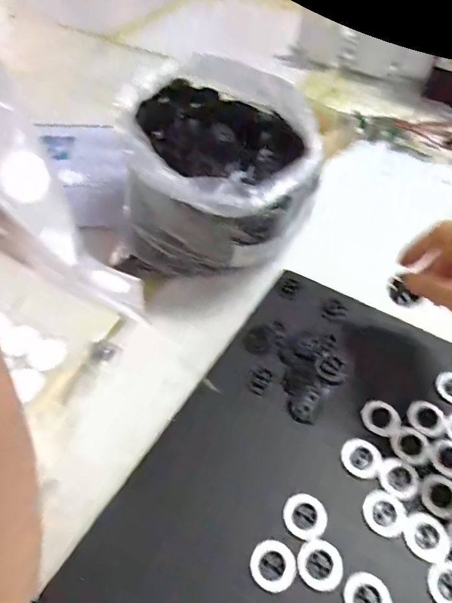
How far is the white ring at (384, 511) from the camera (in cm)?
31.4
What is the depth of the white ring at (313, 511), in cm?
31.2
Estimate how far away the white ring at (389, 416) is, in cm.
35.6
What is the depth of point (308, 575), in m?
0.291
